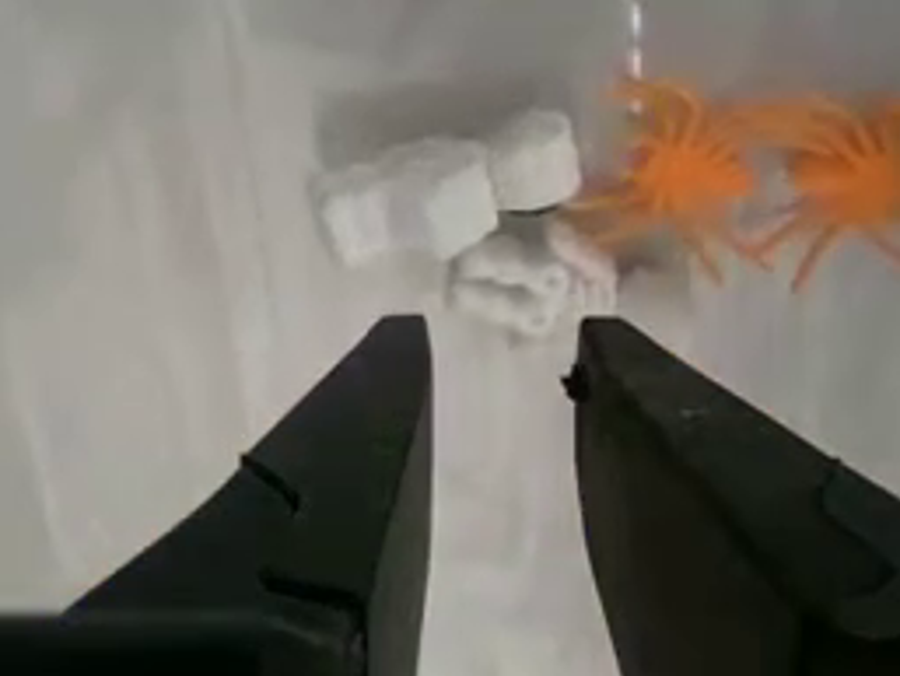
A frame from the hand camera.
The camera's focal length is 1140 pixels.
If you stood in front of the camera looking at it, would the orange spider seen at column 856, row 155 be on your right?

No.

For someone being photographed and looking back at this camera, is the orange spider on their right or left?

Left.

